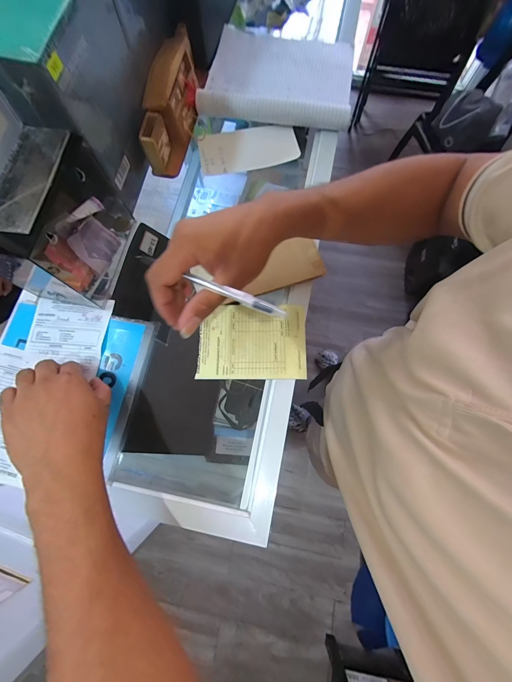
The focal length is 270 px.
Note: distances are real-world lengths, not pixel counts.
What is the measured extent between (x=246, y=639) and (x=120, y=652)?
1.36 metres

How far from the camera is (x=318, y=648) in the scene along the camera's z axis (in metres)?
1.10

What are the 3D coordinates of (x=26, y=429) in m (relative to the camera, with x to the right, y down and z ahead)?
(-0.210, 0.081, 0.250)

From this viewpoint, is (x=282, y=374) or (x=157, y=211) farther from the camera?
(x=157, y=211)

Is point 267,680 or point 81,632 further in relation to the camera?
point 267,680

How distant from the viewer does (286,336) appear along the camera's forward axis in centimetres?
37.3

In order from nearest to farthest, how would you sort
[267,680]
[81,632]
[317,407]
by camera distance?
1. [81,632]
2. [317,407]
3. [267,680]

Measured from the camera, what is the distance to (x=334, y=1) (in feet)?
2.47

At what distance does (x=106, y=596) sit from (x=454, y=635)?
0.731ft

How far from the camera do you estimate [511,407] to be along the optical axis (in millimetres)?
162

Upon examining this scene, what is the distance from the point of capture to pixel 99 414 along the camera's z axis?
284 millimetres

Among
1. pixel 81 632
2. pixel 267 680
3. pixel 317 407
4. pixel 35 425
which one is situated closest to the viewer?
pixel 81 632

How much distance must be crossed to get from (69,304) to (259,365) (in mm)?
280

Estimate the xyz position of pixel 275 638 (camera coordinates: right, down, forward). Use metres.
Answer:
(0.078, 1.194, 1.097)

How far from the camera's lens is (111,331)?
379 millimetres

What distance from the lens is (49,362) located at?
1.005 ft

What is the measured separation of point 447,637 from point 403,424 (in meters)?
0.12

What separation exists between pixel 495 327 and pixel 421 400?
0.238ft

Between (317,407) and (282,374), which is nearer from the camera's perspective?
(282,374)

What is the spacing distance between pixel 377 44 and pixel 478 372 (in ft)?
6.46

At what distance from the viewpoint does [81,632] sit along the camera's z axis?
182 mm

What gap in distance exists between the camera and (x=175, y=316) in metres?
0.27

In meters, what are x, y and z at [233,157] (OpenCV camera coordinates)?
(-0.038, -0.305, 0.456)
